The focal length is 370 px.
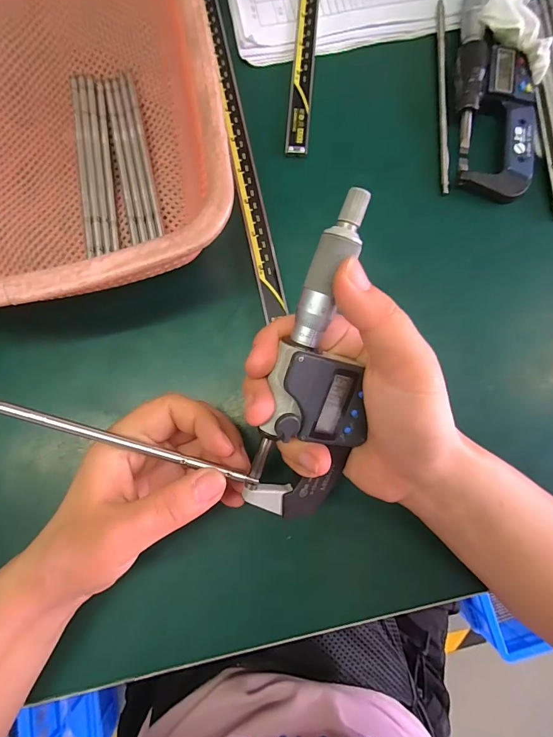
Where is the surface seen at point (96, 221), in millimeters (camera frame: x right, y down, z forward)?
(-126, -102, 259)

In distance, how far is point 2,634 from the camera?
6.67 inches

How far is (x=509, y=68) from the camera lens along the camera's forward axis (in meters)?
0.271

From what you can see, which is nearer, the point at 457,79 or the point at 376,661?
the point at 457,79

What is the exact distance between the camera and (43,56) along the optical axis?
0.915ft

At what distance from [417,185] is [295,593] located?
0.967ft

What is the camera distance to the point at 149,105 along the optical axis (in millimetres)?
275

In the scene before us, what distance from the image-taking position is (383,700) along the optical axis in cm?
30.2

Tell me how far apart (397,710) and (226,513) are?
236 millimetres

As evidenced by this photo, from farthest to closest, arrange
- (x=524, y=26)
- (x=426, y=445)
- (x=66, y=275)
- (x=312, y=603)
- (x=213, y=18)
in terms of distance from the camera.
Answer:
(x=213, y=18) > (x=524, y=26) > (x=312, y=603) > (x=66, y=275) > (x=426, y=445)

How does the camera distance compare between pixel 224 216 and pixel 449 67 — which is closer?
pixel 224 216

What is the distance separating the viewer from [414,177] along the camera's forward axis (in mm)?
282

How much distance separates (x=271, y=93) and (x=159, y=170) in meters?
0.110

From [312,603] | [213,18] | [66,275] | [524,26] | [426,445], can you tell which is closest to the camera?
[426,445]

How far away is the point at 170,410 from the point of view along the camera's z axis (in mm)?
187

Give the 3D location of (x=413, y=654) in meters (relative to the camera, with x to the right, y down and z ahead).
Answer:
(0.136, 0.286, 0.371)

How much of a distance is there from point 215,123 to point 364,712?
0.408 metres

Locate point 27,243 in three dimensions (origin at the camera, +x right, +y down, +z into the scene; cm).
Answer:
(-17.3, -8.7, 25.7)

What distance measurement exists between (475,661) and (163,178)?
1.069 metres

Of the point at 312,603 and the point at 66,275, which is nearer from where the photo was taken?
the point at 66,275

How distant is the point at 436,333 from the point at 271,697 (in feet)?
0.968

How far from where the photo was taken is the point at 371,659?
1.028ft

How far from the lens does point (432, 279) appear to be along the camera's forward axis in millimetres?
278
